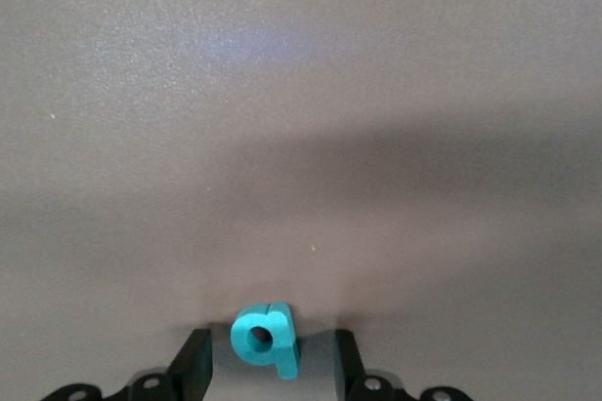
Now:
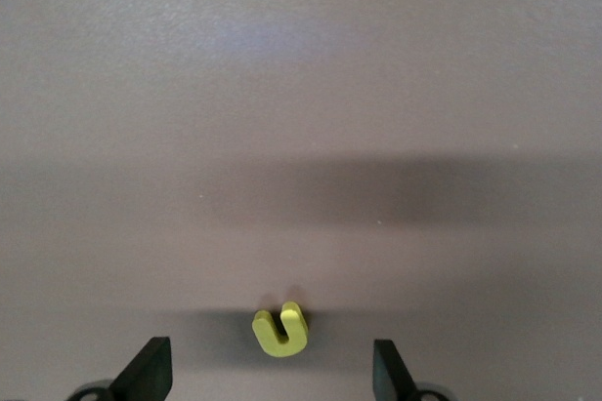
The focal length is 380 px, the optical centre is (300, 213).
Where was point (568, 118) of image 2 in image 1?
[363, 215]
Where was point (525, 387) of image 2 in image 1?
out of view
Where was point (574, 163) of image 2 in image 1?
[384, 259]
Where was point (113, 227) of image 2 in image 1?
out of view
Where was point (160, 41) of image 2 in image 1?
out of view
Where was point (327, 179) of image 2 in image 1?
[136, 305]
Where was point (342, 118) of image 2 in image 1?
[132, 246]
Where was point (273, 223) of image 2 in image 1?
[98, 352]
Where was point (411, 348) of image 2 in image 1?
out of view
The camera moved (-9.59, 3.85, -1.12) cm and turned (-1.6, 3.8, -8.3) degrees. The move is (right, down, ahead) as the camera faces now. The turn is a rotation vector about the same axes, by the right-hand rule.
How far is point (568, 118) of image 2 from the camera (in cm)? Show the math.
Same point in image 1: (363, 215)
Lens distortion: small
Corrected for the turn = (363, 215) rotated by (1.6, -3.8, 8.3) degrees = (337, 212)
Disparity in x = 337 - 568 = -231 px
Pixels from centre = 337 - 300 = 37 px
Depth = (focal length * move right - pixels from centre * move ahead) / disparity = (380 * (-9.59) - 37 * (-1.12)) / (-231) = (-3644.2 - (-41.44)) / (-231) = -3602.76 / (-231) = 15.6 cm
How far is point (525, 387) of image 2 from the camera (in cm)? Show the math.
Same point in image 1: out of view, so can't triangulate
Depth by eye: about 19.2 cm
